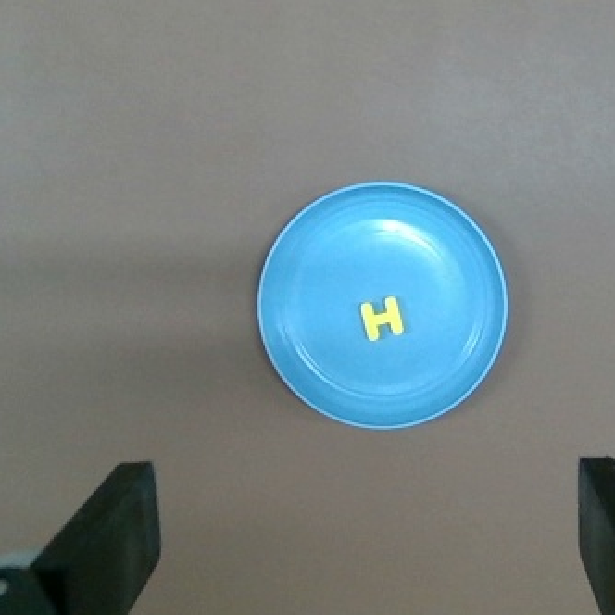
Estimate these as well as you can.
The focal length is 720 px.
Query: Tell me whether the blue plate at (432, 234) sits left of the fingers. Write 1 for yes and 0 for no.
Result: 0
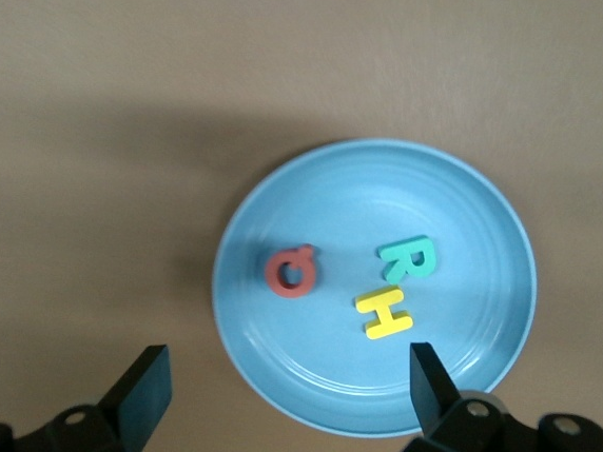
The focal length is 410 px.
Query: Tell me whether the blue plate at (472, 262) sits left of the fingers. Write 1 for yes and 0 for no.
Result: 0
